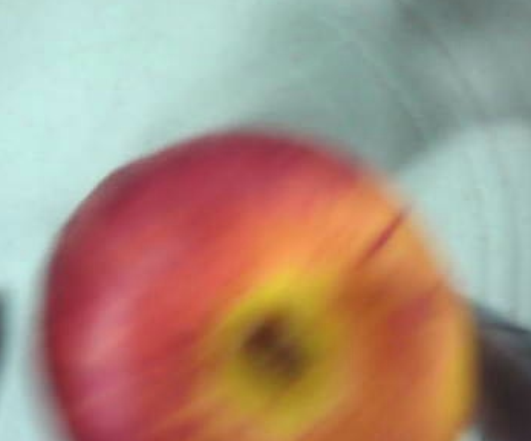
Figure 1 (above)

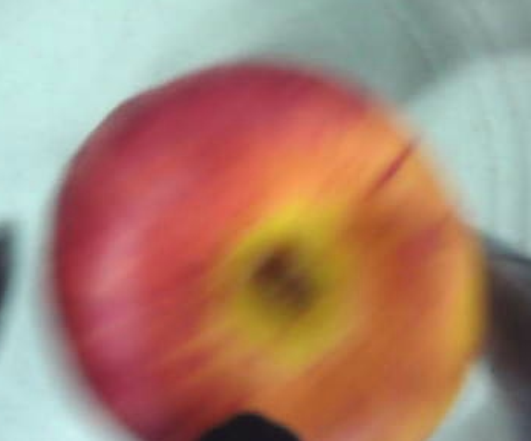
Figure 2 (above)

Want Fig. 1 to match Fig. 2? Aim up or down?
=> down
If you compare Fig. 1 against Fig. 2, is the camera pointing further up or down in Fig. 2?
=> down
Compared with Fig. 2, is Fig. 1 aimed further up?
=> yes
